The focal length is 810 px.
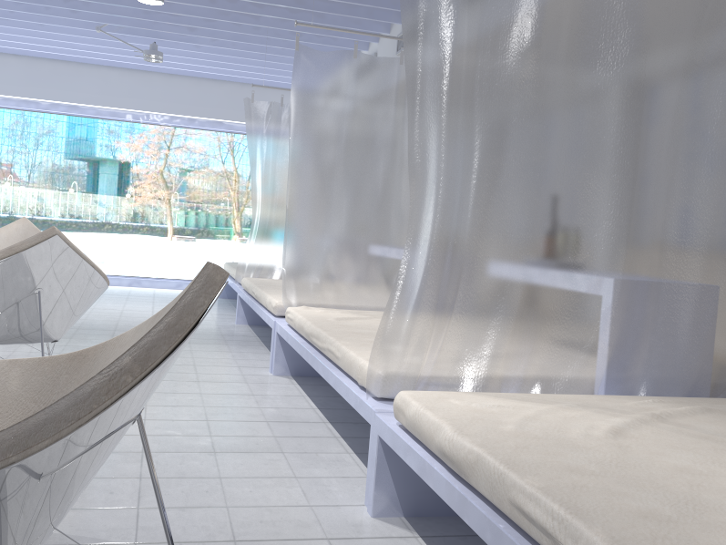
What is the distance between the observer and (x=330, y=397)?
13.3 feet

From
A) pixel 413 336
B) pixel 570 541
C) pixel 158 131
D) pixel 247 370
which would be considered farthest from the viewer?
pixel 158 131

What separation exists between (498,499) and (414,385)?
858 millimetres

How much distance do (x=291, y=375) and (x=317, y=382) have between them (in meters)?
0.20

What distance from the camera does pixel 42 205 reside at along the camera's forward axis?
10.6 meters

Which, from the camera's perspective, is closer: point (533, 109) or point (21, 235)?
point (533, 109)

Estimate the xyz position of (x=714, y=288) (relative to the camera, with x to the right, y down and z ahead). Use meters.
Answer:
(1.18, 0.05, 2.69)

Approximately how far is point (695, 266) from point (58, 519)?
7.00ft

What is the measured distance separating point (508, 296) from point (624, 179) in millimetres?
536

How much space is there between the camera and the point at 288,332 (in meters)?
4.14

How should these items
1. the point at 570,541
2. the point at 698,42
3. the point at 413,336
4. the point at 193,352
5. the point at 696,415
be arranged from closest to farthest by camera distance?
the point at 570,541, the point at 696,415, the point at 413,336, the point at 698,42, the point at 193,352

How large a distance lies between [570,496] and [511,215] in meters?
1.21

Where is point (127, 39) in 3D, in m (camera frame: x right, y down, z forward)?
(-2.23, -2.21, 7.67)

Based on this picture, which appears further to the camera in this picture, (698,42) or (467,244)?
(698,42)

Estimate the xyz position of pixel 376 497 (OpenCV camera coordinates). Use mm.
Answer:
(41, 662, 2396)

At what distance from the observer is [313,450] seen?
3.07 meters

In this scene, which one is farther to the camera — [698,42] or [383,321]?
[698,42]

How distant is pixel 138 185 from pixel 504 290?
9.13 metres

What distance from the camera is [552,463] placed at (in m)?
1.63

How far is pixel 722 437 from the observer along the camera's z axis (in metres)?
1.98

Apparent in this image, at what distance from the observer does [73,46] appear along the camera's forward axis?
822cm

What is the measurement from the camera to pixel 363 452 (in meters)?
3.09

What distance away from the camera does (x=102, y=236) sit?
10.8 metres
